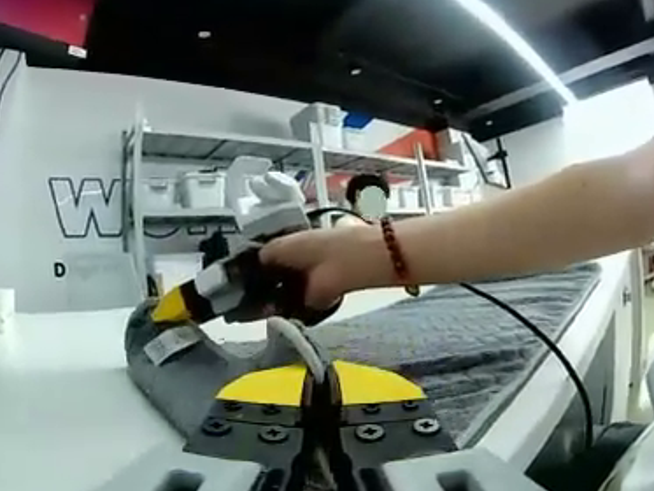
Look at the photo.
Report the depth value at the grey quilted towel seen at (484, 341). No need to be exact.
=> About 1 foot
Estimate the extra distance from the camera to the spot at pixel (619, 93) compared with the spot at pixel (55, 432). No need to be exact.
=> About 12 feet
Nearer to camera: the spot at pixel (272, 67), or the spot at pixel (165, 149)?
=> The spot at pixel (165, 149)
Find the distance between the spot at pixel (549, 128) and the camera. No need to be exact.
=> About 17 feet
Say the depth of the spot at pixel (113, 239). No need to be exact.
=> About 8 feet
